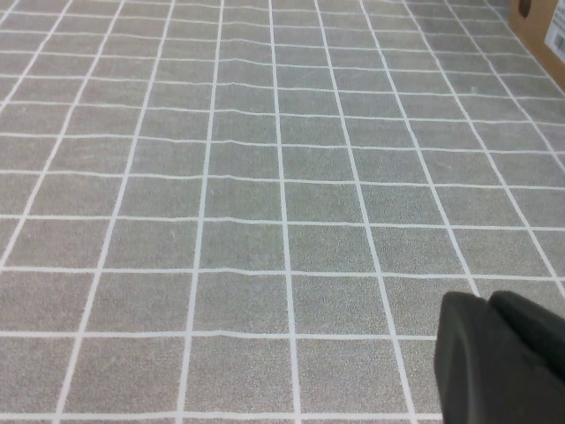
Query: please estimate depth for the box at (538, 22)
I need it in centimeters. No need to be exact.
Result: ~56 centimeters.
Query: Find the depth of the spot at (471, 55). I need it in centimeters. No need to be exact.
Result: ~58 centimeters.
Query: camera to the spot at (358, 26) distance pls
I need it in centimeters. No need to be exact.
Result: ~61 centimeters.
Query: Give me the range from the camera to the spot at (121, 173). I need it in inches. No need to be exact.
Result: ~15 inches.
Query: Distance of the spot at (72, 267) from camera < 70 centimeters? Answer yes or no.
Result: Yes.
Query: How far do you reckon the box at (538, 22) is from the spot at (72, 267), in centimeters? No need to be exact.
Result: ~52 centimeters.
